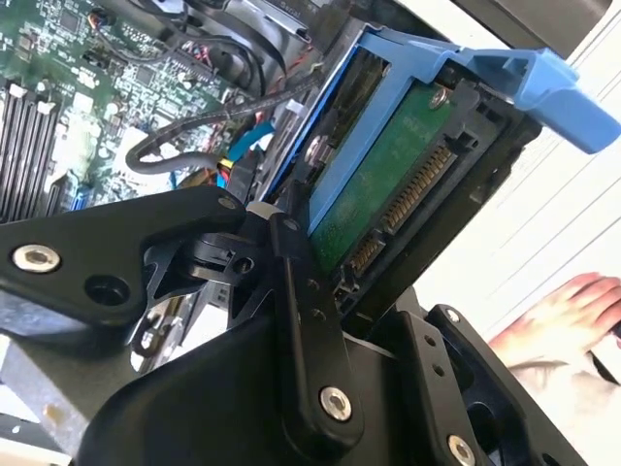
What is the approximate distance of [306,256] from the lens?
0.339ft

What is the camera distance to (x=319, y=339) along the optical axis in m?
0.077

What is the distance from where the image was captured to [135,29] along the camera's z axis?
0.283m

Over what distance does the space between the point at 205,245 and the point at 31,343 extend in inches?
1.79

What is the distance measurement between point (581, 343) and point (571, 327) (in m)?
0.033

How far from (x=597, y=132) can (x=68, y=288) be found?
10.3cm

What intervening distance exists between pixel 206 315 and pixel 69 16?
0.791 feet

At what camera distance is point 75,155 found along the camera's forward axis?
33.0 centimetres

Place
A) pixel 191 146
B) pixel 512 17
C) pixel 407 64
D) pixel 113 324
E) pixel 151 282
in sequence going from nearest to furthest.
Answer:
pixel 113 324, pixel 151 282, pixel 407 64, pixel 512 17, pixel 191 146

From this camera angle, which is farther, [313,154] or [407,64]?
[313,154]

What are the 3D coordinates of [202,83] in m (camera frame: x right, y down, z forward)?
(-0.084, -0.116, 0.300)

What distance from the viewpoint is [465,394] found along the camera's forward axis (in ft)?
0.337

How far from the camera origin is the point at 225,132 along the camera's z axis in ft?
1.039

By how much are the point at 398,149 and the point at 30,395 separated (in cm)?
9.6

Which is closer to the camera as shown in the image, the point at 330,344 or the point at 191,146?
the point at 330,344

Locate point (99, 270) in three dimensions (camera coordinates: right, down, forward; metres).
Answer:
(-0.038, 0.007, 0.070)

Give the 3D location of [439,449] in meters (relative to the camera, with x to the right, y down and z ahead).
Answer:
(0.023, 0.039, 0.068)

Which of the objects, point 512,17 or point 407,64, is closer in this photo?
point 407,64

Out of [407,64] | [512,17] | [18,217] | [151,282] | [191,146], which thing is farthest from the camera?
[18,217]

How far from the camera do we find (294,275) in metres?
0.092

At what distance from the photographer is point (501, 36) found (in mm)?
148

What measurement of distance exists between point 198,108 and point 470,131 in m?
0.268

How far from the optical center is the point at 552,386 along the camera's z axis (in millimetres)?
705
